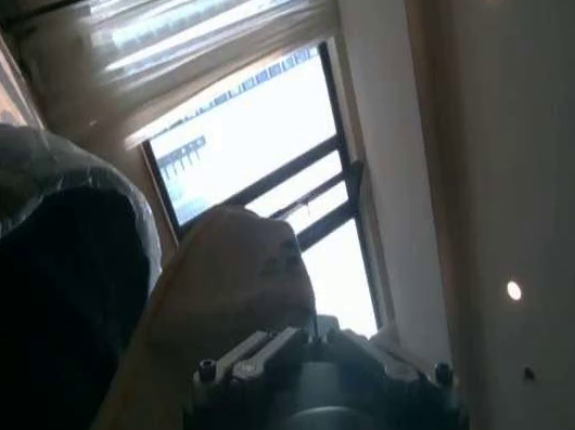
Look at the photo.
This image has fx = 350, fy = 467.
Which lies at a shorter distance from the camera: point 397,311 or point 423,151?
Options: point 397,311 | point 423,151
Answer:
point 423,151
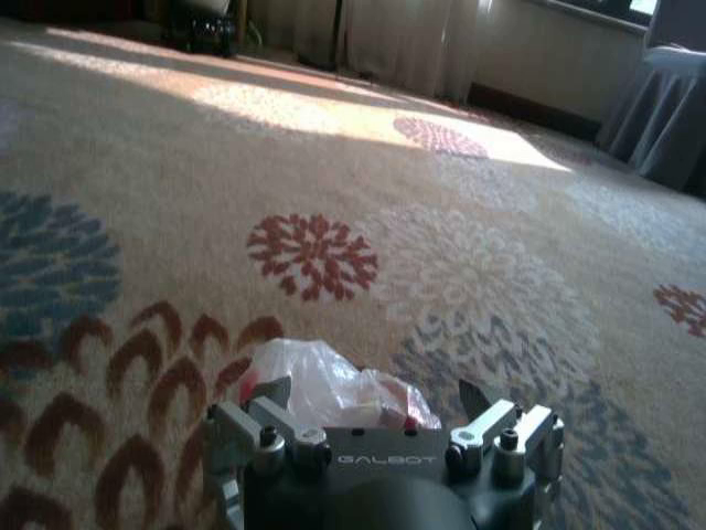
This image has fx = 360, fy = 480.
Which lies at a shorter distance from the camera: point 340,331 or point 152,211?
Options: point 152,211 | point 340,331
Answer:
point 340,331
